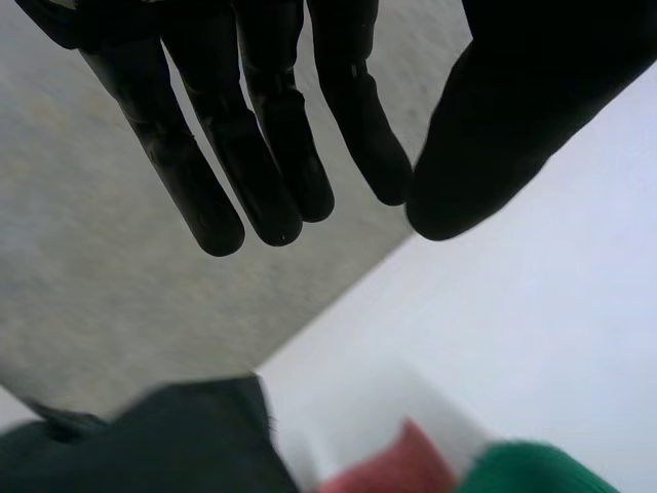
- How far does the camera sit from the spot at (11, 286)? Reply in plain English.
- Its depth is about 51.1 centimetres.
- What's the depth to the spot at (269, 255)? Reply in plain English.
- About 59.0 centimetres from the camera.
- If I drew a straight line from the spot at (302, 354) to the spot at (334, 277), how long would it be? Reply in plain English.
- Somewhere around 12.9 centimetres.
